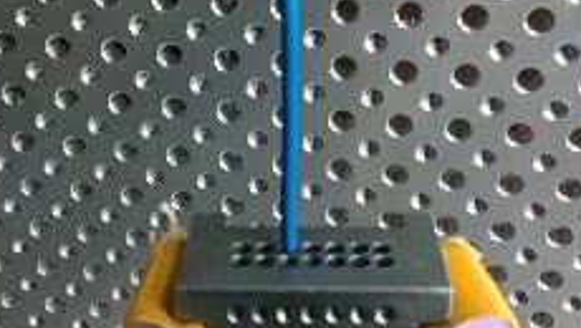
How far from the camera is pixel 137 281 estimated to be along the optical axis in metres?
0.320

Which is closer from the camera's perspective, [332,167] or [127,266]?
[332,167]

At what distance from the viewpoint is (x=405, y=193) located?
276 millimetres

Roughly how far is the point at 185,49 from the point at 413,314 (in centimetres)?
17.3

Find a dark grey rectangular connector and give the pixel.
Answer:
(306, 271)

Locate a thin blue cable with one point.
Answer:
(289, 18)

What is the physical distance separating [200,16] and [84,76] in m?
0.051

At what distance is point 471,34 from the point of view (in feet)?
0.793

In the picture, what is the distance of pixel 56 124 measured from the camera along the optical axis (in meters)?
0.284

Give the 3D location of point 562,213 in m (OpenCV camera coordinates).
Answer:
(0.097, 0.018, 0.270)

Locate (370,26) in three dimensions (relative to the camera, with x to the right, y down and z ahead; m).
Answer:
(0.026, -0.045, 0.246)

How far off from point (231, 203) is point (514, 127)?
10.9 cm

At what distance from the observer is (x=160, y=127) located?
0.910 feet

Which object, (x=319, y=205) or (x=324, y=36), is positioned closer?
(x=324, y=36)

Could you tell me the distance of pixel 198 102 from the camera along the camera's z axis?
26.9 cm

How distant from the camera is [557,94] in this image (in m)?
0.247

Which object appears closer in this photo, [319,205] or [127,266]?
[319,205]

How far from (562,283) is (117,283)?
178 millimetres

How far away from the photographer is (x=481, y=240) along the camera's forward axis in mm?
282
